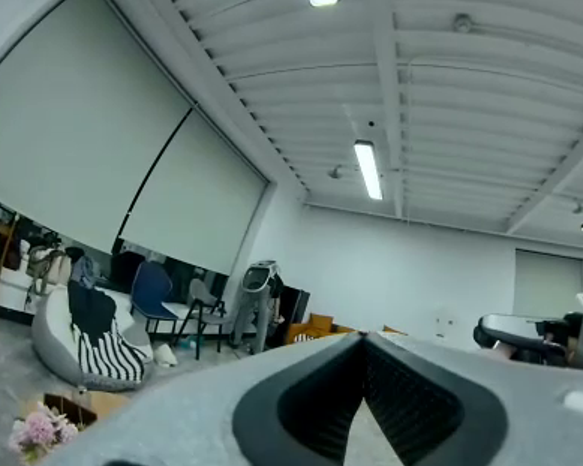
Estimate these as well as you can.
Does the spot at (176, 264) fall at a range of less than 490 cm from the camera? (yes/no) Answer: yes
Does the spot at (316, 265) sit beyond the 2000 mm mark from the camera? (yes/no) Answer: yes
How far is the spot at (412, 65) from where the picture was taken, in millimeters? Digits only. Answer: 1352
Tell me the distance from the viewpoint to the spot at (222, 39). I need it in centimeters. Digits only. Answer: 185.8
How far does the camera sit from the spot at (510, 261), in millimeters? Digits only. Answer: 2620
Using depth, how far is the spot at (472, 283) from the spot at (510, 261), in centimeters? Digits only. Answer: 82.9
